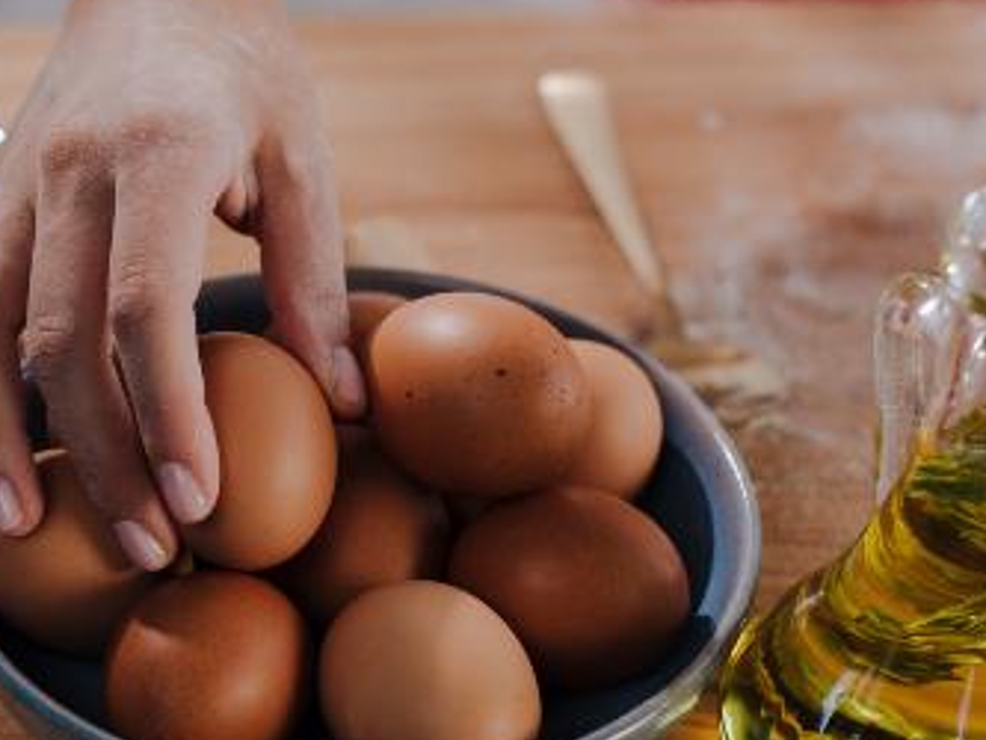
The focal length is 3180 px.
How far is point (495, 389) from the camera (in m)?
0.804
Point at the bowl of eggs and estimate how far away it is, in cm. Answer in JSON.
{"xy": [377, 578], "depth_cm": 80.3}
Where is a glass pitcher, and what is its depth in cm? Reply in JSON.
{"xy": [966, 599], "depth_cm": 75.1}
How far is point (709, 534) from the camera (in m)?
0.828
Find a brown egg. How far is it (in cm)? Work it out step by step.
Pixel: (265, 454)
Edges: (262, 338), (265, 569)
Span in pixels = √((265 − 262)² + (569 − 338)²) = 231 px
Real span ≈ 5.8 cm
Distance from the camera = focal length × real span / span in pixels = 3180 × 5.8 / 231 = 79.8 cm
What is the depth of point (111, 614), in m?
0.801
